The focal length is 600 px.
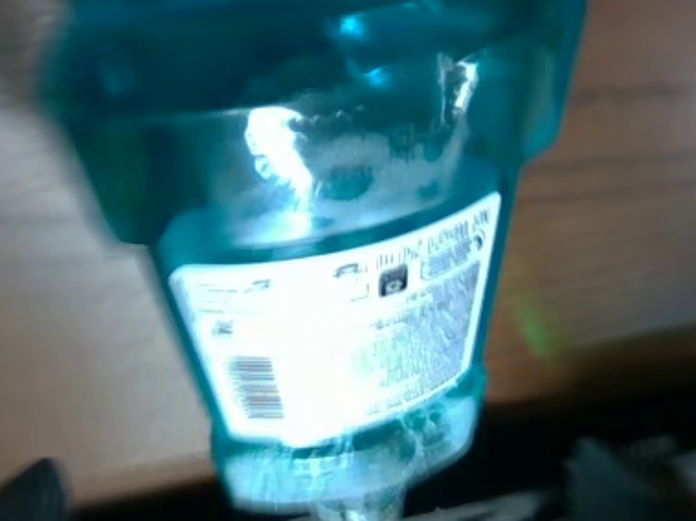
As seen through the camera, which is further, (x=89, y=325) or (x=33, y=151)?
(x=89, y=325)

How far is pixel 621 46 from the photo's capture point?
0.131 metres

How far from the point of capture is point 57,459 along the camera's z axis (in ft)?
0.588

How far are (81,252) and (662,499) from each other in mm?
117

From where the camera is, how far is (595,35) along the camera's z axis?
0.418 feet

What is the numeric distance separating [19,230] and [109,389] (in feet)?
0.197

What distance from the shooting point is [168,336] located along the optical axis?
155 mm

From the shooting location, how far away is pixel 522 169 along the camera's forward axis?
0.148 meters

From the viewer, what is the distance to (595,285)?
7.40 inches

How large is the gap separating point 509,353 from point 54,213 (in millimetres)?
147

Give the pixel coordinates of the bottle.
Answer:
[320, 232]

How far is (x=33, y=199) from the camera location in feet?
0.387

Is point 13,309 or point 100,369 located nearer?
point 13,309

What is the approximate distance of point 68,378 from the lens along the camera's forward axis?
15.6cm

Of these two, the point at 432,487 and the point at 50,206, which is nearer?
the point at 50,206

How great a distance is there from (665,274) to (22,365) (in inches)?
7.52

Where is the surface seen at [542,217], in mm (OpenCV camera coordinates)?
(51, -11, 161)

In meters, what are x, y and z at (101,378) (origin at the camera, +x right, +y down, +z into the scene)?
(-0.068, 0.033, 0.159)
